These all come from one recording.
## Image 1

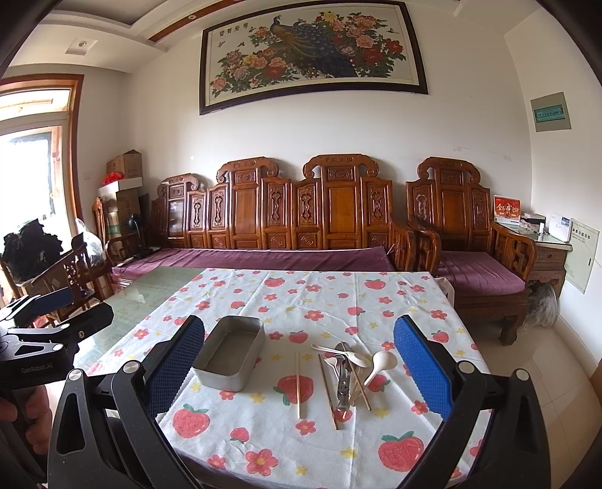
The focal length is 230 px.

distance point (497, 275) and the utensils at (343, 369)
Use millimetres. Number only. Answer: 1089
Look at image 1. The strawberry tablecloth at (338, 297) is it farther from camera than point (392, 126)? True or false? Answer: False
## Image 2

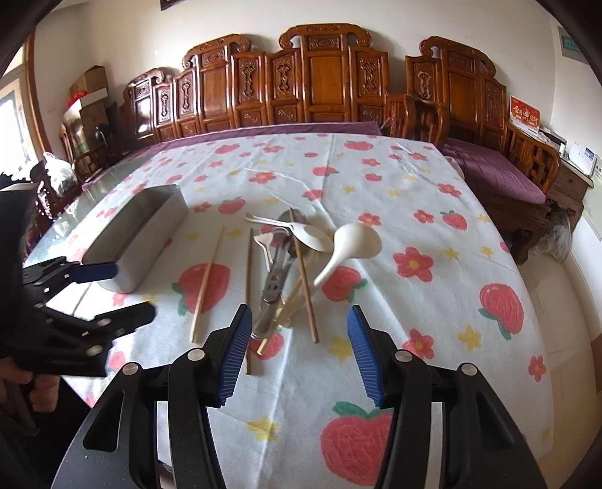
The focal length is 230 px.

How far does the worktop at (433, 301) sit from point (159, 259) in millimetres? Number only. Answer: 375
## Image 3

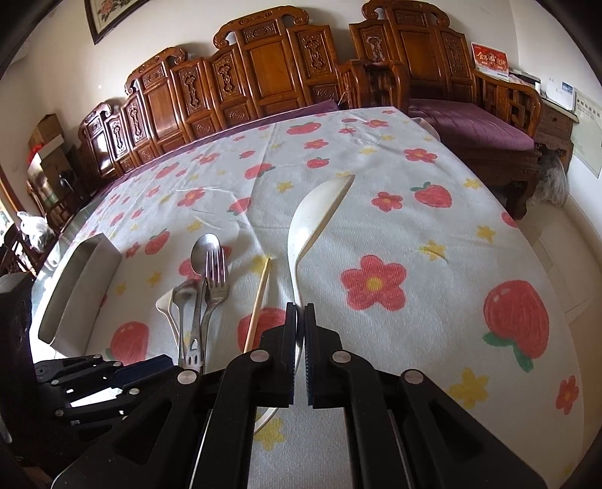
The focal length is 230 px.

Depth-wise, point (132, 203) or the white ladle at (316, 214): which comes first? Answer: white ladle at (316, 214)
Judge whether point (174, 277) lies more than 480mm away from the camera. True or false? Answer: False
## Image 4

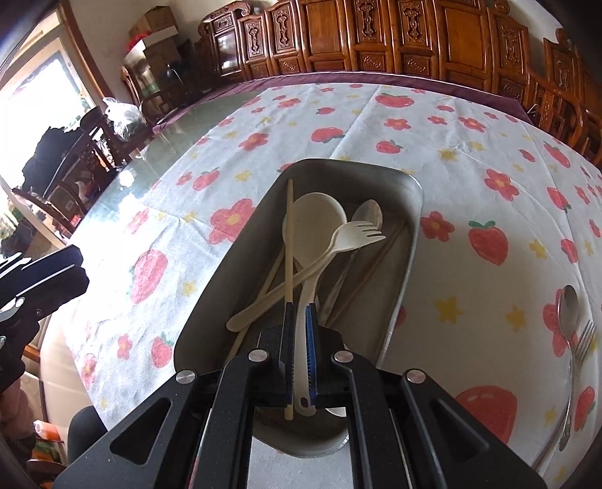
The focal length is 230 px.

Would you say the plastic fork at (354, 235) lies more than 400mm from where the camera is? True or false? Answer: False
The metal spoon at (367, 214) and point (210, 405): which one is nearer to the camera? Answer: point (210, 405)
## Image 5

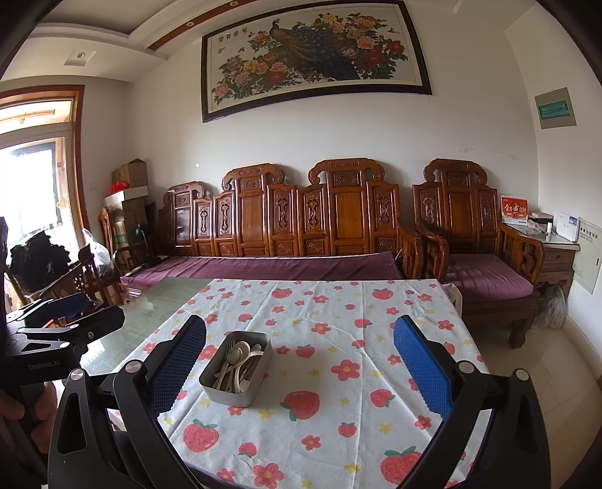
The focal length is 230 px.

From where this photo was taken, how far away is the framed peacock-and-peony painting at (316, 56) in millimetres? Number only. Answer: 1246
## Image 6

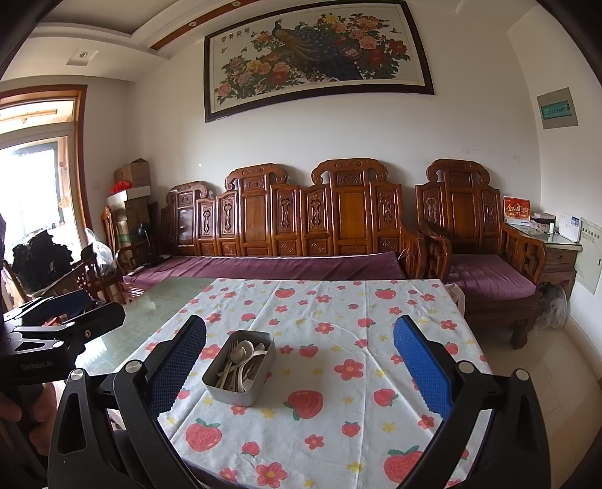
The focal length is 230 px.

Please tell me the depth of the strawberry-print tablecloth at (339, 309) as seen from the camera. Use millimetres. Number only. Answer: 751
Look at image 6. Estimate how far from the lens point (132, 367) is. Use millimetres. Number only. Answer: 62
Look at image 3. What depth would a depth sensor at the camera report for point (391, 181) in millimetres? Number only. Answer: 269
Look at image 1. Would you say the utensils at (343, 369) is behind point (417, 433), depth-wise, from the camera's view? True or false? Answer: True
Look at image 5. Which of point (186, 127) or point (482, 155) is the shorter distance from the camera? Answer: point (482, 155)
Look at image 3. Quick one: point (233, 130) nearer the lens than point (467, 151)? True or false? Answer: False
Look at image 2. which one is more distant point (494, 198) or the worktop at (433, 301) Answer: point (494, 198)
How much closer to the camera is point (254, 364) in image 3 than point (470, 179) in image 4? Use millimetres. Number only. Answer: 142
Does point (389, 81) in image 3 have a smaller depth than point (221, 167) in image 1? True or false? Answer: True
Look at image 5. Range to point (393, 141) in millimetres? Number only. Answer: 1369
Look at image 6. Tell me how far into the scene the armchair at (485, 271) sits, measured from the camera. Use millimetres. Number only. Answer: 994
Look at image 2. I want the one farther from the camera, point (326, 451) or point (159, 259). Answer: point (159, 259)
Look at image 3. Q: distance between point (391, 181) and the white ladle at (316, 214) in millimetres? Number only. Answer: 194
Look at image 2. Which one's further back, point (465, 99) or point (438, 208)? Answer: point (465, 99)
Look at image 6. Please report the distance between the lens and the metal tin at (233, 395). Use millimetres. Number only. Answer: 395
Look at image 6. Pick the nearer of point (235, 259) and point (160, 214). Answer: point (235, 259)
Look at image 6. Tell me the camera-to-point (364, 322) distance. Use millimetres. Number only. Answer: 659
